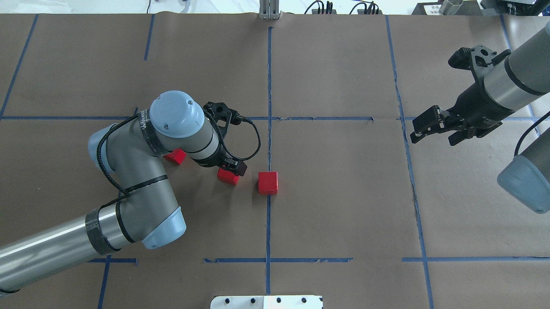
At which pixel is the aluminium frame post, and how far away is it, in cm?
(268, 9), 99.0 cm
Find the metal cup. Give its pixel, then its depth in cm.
(448, 7), 107.8 cm
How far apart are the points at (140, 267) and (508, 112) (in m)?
0.830
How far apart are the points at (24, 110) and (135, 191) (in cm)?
68.5
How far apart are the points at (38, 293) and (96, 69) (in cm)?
64.5
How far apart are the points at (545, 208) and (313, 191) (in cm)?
49.2
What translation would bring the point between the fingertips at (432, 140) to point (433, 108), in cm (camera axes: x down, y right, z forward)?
-5.1, -4.8, -9.7
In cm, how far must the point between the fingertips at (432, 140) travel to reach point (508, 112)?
16.2
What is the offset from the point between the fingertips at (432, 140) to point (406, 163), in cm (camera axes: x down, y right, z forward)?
5.6, 4.5, 22.5
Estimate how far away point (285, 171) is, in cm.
84.0
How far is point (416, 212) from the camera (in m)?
0.799
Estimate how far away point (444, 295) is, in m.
0.733
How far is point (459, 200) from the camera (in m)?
0.817
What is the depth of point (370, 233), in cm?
78.3
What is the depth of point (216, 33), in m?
1.012
